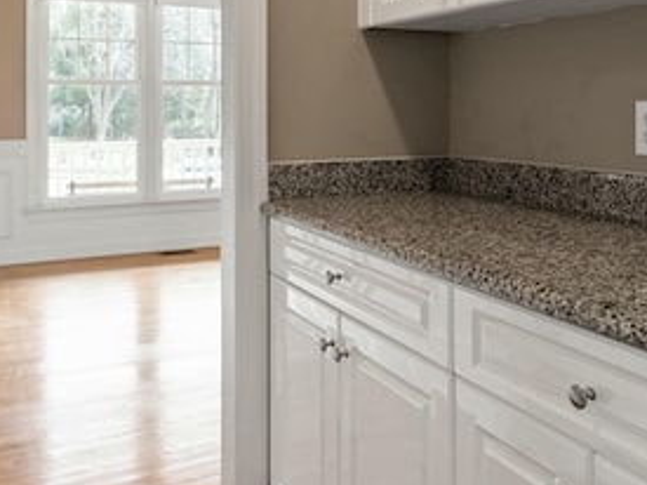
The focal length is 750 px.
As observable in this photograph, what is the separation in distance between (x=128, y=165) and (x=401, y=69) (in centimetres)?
418

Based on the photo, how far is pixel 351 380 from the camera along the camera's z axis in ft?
5.46

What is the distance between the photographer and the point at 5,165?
5.50 meters

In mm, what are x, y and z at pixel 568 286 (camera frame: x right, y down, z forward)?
(348, 58, 1084)

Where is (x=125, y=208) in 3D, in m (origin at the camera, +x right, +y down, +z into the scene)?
(-1.55, -0.29, 5.95)

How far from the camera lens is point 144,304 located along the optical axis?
4.52m

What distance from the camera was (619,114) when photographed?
1741 mm

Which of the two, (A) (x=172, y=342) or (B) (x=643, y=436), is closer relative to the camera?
(B) (x=643, y=436)

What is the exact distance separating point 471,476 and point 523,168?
99 centimetres

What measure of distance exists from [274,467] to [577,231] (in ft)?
3.50

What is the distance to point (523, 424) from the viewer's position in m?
1.15

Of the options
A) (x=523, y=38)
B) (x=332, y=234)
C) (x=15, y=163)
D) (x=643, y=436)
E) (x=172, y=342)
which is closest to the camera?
(x=643, y=436)

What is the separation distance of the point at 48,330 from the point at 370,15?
2721 millimetres

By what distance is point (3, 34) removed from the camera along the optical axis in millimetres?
5383

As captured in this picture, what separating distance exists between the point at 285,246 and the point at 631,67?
944 mm

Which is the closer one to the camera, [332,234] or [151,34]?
[332,234]

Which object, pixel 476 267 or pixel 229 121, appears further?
pixel 229 121

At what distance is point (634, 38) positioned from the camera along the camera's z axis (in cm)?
168

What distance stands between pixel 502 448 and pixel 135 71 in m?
5.31

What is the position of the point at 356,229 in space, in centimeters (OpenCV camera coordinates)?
(7, -3, 160)

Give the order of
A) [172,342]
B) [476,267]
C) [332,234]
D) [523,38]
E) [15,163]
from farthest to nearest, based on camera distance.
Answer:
[15,163] → [172,342] → [523,38] → [332,234] → [476,267]

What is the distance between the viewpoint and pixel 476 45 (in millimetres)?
2178

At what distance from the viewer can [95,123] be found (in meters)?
5.85
